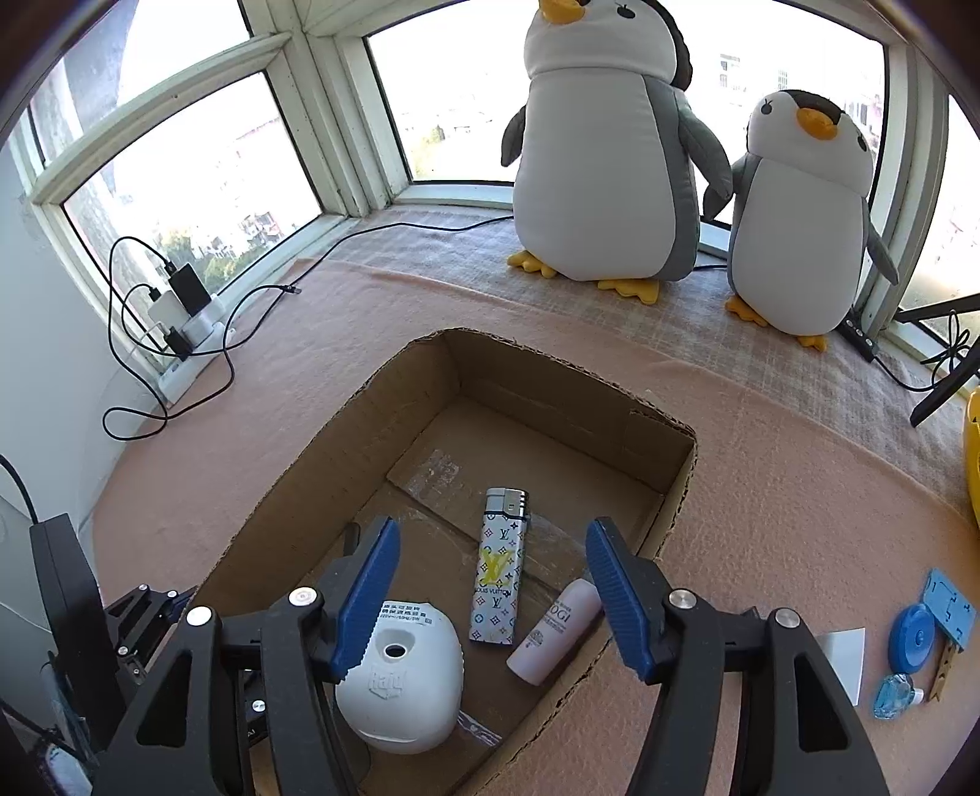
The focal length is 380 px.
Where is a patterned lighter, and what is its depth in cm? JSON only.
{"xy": [497, 569], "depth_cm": 18.0}
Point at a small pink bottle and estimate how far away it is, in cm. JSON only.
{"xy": [554, 630], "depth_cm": 15.2}
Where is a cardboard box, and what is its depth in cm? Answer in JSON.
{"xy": [674, 464], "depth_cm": 17.1}
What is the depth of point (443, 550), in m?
0.206
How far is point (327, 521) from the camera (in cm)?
21.1
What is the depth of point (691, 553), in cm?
18.0
